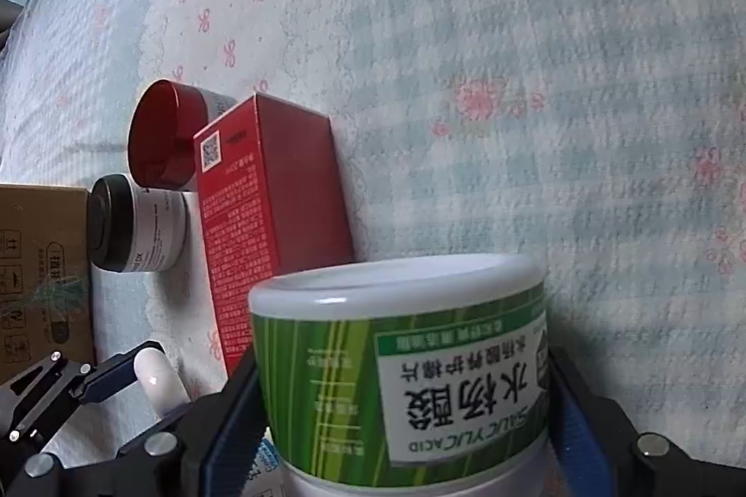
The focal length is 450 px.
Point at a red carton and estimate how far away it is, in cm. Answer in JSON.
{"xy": [270, 180], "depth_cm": 13.3}
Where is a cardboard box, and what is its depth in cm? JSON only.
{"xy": [26, 230], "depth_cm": 24.1}
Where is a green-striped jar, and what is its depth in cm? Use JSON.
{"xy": [400, 372], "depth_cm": 6.8}
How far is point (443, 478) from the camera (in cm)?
7.0
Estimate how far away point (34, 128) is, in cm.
41.6
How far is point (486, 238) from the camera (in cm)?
13.2
